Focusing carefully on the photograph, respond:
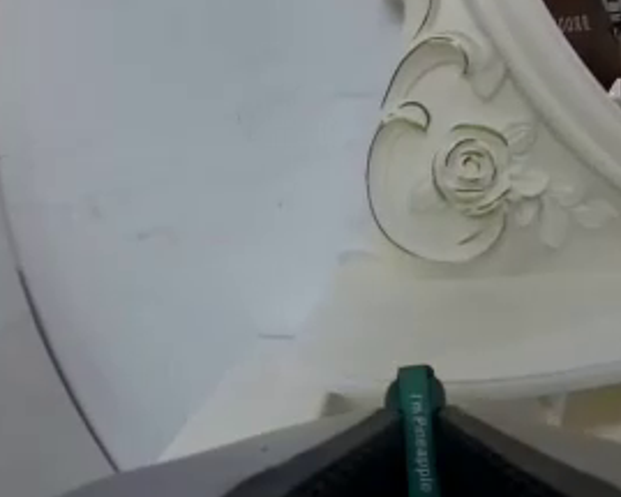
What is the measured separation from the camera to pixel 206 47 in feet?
1.06

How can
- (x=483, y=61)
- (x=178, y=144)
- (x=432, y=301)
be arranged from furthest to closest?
(x=178, y=144) → (x=432, y=301) → (x=483, y=61)

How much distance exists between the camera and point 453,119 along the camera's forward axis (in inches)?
9.27

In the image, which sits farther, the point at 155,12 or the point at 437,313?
the point at 155,12

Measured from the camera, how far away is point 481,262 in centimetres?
26.4

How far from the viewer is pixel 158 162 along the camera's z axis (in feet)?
1.28

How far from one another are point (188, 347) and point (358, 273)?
0.29 metres

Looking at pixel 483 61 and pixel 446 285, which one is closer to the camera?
pixel 483 61

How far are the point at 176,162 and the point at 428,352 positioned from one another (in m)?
0.32

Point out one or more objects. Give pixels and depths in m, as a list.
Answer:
- slim dark-green makeup pencil [414,451]: 0.096 m

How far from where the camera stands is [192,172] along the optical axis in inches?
14.75

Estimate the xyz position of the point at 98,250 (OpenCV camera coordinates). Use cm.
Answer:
(-29.4, 0.5, 47.6)

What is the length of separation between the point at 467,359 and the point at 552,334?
0.06 meters

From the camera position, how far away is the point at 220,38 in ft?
1.03

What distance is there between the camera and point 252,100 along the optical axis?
323mm

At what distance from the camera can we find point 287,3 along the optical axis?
11.01 inches

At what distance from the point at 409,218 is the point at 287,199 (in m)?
0.13

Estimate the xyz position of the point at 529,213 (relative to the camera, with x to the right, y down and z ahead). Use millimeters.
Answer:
(174, -27, 240)
